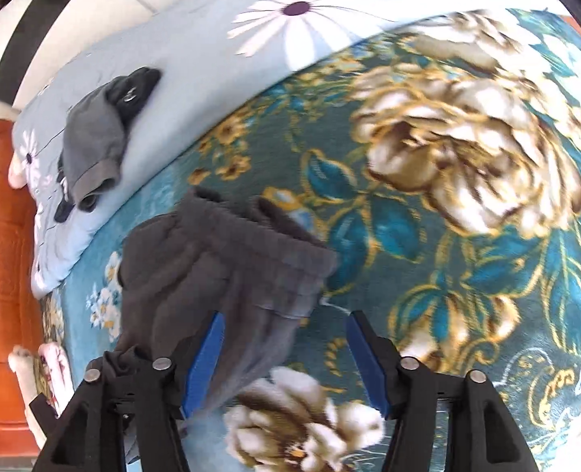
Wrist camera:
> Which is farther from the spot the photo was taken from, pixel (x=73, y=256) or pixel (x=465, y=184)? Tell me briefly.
I'd go with pixel (x=73, y=256).
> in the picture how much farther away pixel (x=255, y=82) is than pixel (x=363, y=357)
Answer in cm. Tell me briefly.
Something like 15.7 cm.
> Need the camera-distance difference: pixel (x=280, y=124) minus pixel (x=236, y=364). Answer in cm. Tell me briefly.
I'd say 8.8 cm.
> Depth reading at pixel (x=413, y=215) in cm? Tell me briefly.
Close to 16.6 cm.
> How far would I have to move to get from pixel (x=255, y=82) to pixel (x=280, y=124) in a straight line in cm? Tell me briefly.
About 6.4 cm.
